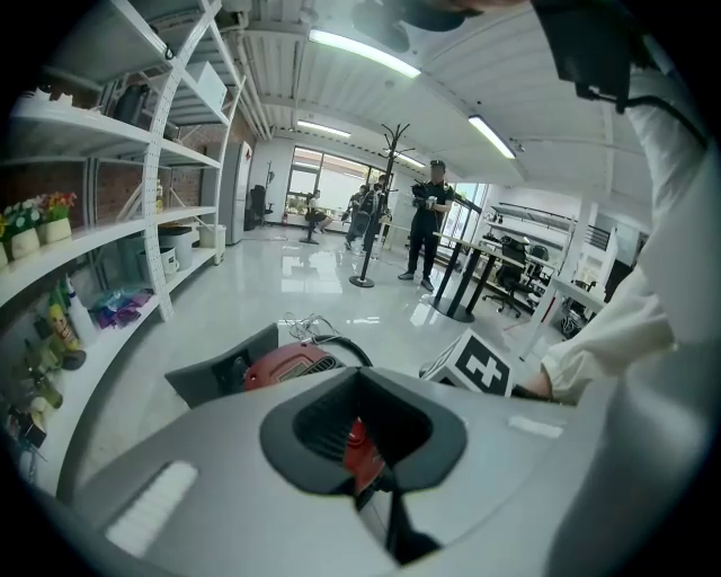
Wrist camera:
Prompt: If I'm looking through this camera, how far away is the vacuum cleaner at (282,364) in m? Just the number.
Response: 0.28

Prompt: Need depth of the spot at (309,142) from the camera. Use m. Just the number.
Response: 3.65

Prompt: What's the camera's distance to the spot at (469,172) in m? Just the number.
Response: 3.75

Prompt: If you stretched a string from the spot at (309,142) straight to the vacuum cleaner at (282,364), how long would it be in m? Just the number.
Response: 5.42

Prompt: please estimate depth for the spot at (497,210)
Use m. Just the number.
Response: 3.20

